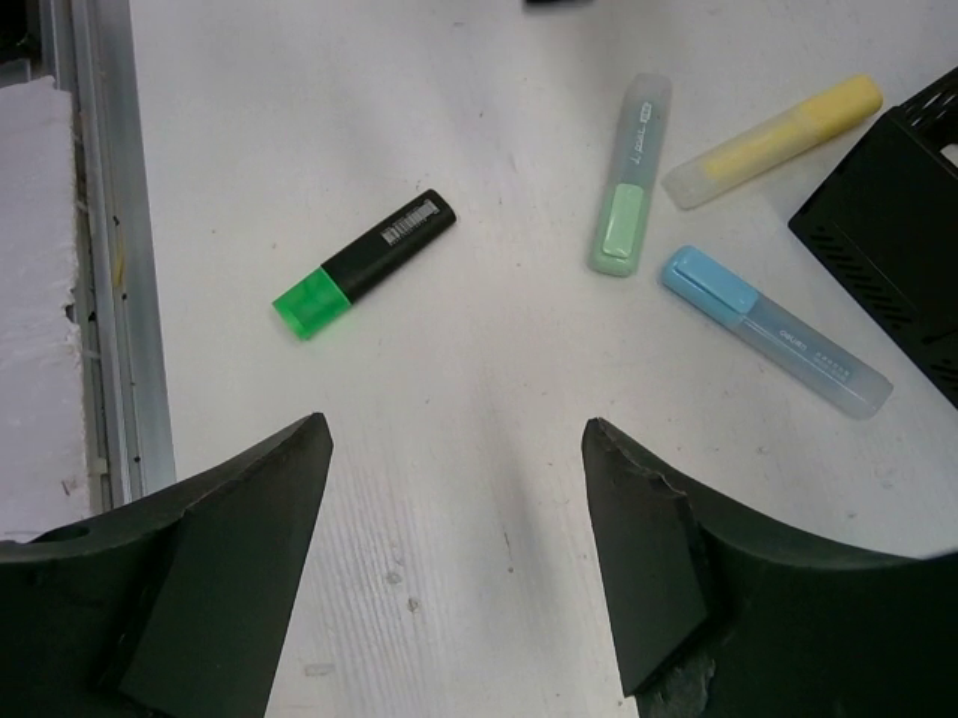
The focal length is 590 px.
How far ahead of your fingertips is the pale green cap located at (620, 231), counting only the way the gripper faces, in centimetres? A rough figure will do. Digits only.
16
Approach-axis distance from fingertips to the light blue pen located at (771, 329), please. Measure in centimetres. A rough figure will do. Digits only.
11
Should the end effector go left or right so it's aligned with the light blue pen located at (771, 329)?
right
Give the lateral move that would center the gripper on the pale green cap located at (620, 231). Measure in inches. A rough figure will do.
3 right
